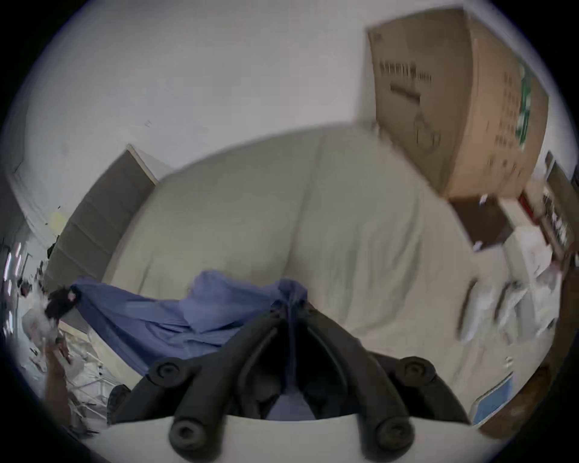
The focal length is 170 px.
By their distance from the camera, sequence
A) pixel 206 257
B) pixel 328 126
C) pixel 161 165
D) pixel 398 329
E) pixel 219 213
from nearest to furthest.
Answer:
pixel 398 329 < pixel 206 257 < pixel 219 213 < pixel 328 126 < pixel 161 165

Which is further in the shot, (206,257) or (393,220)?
(206,257)

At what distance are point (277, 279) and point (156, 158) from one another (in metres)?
1.171

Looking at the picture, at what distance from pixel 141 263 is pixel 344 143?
0.912 metres

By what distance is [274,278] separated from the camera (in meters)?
0.335

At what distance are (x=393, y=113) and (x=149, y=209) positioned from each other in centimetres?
126.7

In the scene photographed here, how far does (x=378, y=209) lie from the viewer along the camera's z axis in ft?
1.207

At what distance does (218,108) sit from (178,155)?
41.7cm

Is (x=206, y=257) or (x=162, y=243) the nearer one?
(x=206, y=257)

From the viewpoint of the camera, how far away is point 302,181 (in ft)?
1.626

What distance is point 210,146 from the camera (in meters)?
0.838

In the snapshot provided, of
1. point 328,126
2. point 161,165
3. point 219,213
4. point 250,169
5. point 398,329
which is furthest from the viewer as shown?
point 161,165

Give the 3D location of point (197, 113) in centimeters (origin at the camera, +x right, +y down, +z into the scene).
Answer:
(-48.1, -62.3, 67.3)

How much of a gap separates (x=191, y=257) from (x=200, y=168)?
2.049 feet

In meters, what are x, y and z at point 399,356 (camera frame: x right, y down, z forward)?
(0.178, 0.203, 0.191)

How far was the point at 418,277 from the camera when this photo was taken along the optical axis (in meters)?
0.256

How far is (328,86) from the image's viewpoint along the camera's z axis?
1.961 ft

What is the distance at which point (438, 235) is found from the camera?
28.5 cm

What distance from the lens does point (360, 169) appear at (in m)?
0.468

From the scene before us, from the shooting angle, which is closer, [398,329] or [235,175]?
[398,329]

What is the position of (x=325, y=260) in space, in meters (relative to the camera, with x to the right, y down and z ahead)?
(0.071, 0.057, 0.330)

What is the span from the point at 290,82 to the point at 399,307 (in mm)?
907

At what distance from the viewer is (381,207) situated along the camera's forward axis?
369 mm
